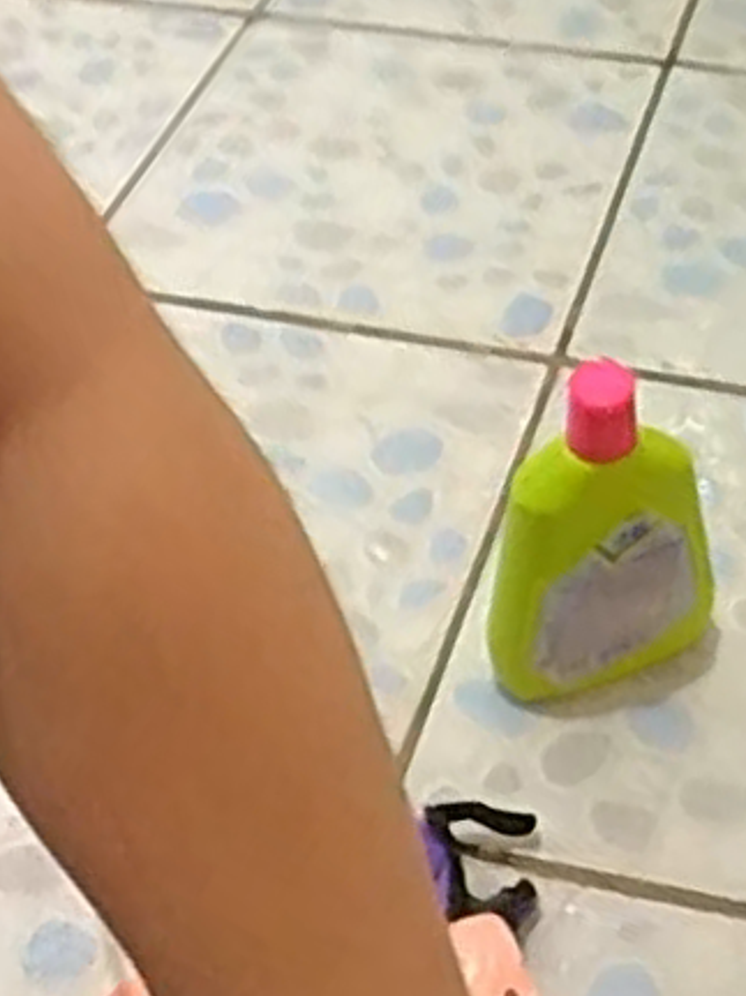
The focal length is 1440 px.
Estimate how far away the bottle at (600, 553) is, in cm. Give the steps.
Edge pixels: (596, 360), (596, 691)
Real span ≈ 13.9 cm
Span in pixels = 691 − 360 = 331 px
Distance = focal length × real span ÷ span in pixels = 1440 × 13.9 ÷ 331 = 60.5 cm
